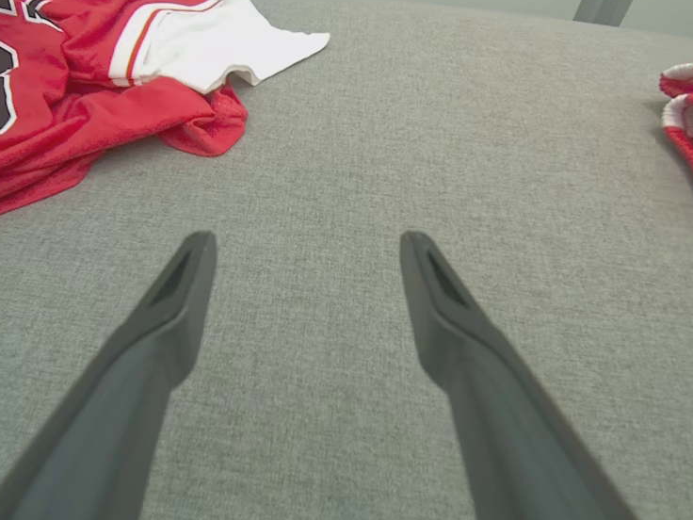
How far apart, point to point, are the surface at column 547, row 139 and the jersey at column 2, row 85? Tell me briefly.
Around 29.8 centimeters.
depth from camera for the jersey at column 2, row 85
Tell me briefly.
Maybe 20.9 centimeters.
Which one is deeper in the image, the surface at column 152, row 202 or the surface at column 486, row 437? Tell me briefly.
The surface at column 152, row 202.
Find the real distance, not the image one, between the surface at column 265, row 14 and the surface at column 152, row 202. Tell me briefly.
I get 22.4 centimeters.
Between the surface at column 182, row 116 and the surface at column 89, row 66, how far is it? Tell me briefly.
I get 7.2 centimeters.
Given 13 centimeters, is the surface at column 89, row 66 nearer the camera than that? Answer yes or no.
No
